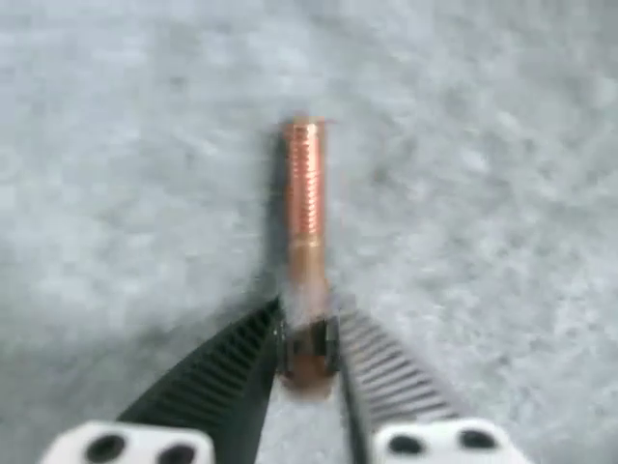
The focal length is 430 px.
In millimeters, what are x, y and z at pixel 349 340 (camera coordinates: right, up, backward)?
(10, -26, -105)

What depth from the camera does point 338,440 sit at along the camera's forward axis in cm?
15.0

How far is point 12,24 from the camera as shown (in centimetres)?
8.8

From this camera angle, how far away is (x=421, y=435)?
0.073 m

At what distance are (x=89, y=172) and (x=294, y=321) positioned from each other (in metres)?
0.062

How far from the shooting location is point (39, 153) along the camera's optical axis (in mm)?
99

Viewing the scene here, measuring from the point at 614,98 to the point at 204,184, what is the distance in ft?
0.336

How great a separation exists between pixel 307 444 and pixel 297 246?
8.0 centimetres

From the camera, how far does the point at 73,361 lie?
126 mm

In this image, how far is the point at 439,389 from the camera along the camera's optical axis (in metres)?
0.086

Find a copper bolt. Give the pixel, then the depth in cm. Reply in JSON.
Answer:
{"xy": [305, 203], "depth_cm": 10.5}

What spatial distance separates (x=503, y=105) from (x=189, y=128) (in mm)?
74

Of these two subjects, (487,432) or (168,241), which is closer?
(487,432)

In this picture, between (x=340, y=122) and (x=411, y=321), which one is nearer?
(x=340, y=122)

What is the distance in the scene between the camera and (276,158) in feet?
0.344

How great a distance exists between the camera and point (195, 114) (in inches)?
3.88

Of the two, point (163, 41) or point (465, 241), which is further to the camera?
point (465, 241)

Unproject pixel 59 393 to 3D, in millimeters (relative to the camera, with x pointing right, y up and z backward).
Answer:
(-74, -48, -130)
